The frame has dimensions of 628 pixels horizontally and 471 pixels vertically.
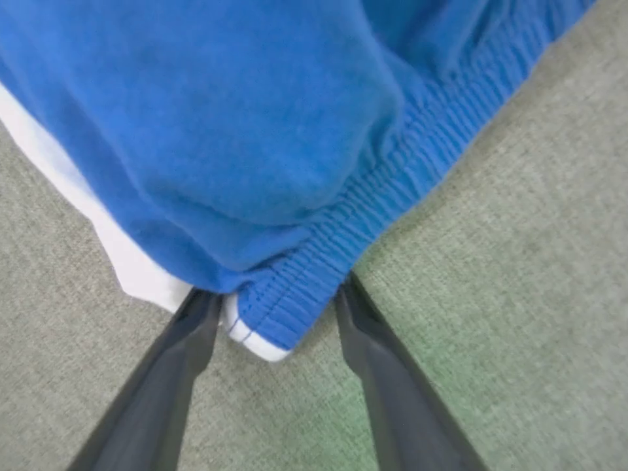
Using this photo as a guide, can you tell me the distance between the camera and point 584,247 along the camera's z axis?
0.353 ft

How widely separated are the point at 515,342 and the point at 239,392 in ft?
0.285

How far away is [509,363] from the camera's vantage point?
105 mm

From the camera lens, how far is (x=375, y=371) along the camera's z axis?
2.89 inches

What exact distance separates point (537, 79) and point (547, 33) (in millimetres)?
19

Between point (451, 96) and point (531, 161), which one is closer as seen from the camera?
point (451, 96)

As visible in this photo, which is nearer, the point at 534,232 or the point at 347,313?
the point at 347,313

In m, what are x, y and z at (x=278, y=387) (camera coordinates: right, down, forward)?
(-0.011, 0.048, 0.101)

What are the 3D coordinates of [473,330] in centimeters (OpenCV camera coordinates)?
(4.8, 2.9, 10.4)

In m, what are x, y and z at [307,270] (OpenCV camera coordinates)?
(-0.002, 0.009, 0.084)

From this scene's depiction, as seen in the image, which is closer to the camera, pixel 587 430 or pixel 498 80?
pixel 498 80

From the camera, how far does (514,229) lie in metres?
0.105

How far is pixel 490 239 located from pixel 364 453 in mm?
78

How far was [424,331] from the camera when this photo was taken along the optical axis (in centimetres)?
10.3

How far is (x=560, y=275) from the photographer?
0.107 m

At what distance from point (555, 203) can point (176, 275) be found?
11.4cm

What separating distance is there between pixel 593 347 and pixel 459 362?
4.4 cm

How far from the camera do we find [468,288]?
0.339 feet

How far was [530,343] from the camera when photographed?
10.6 cm

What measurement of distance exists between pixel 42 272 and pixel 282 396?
3.47 inches

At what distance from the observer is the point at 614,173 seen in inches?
4.32
